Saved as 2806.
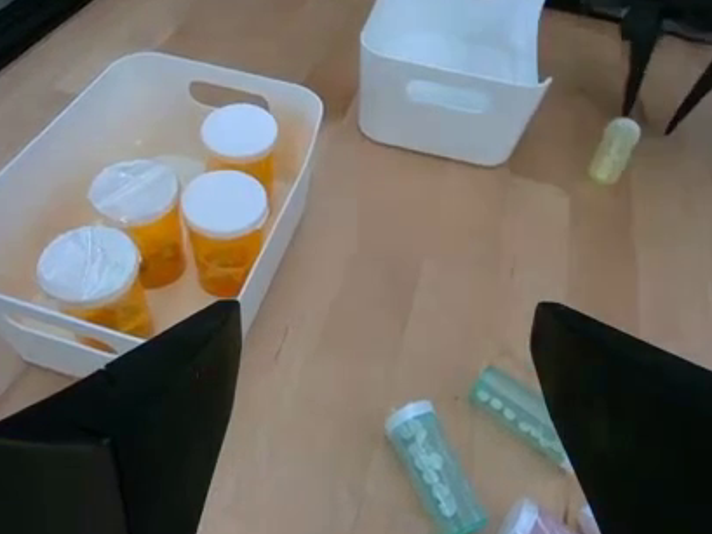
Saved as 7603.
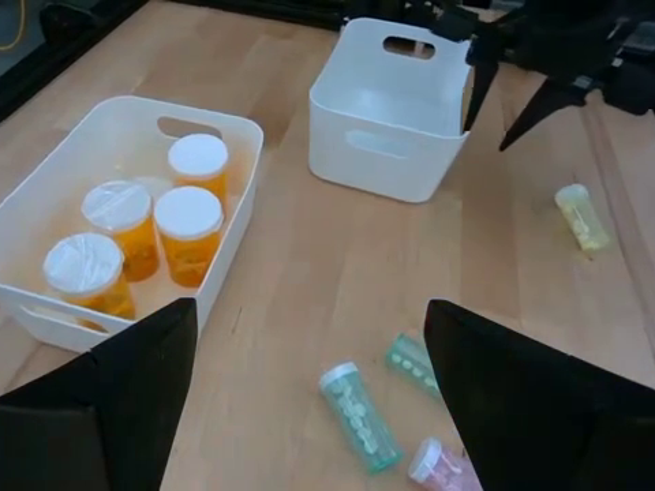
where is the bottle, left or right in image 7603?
left
